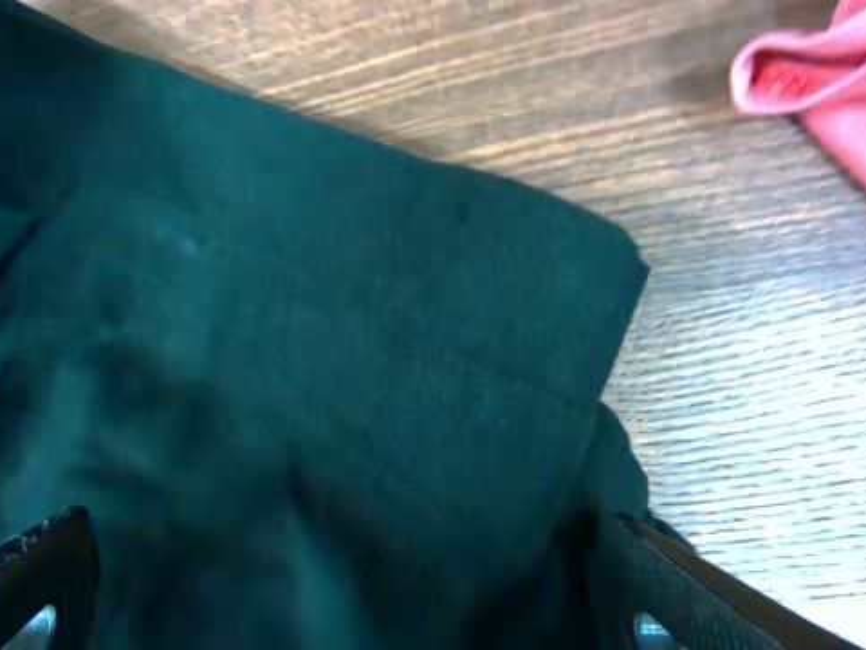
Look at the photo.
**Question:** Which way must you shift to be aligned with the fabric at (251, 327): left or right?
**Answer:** left

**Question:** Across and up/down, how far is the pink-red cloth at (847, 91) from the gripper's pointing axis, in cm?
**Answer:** 9.4cm to the right, 6.5cm up

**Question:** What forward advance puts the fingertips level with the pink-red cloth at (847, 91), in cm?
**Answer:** 4.8cm

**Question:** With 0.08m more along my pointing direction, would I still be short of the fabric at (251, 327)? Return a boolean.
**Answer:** false

